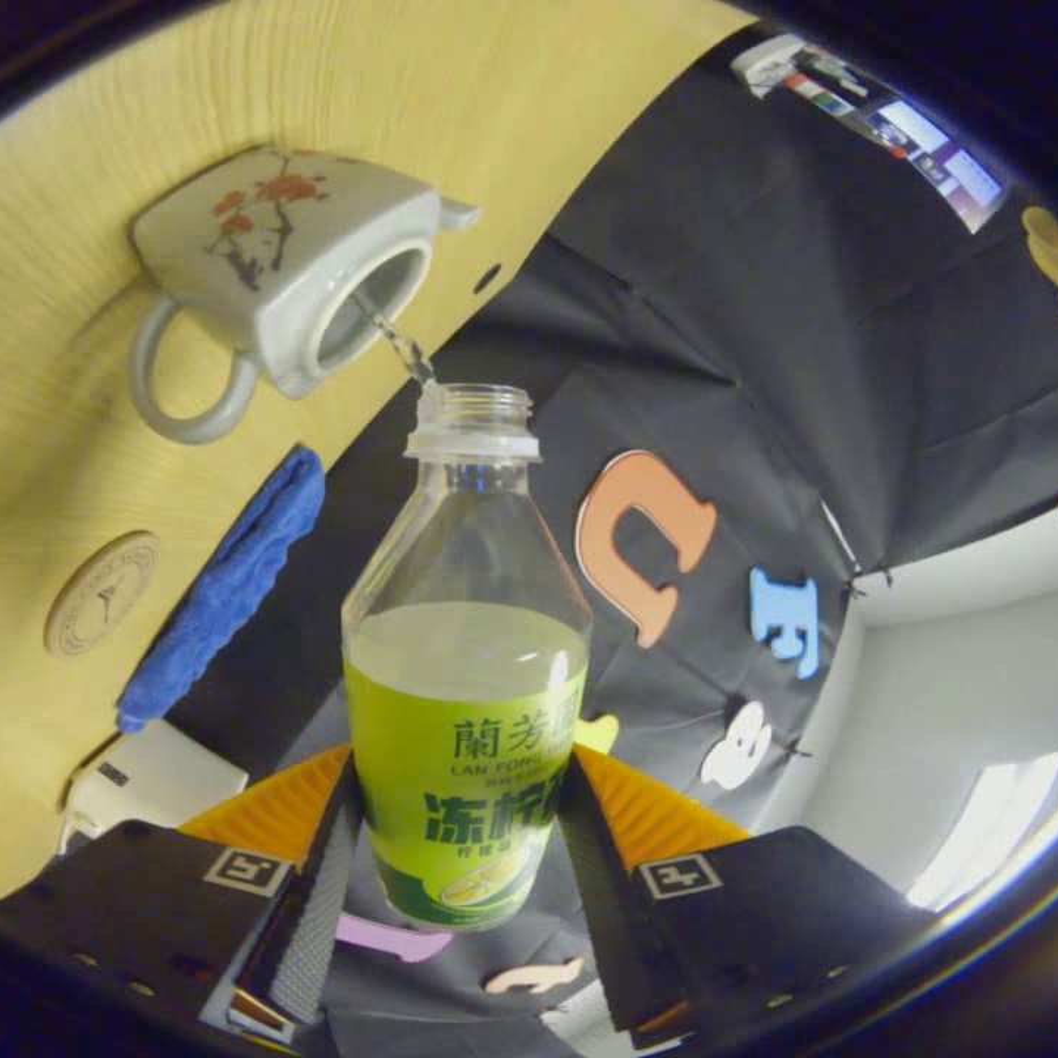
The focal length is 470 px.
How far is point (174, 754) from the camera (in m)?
0.427
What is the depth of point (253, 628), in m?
0.563
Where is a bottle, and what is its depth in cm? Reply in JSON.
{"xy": [462, 612], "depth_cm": 9.8}
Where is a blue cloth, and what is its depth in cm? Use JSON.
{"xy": [234, 570], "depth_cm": 33.5}
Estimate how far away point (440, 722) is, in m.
0.093
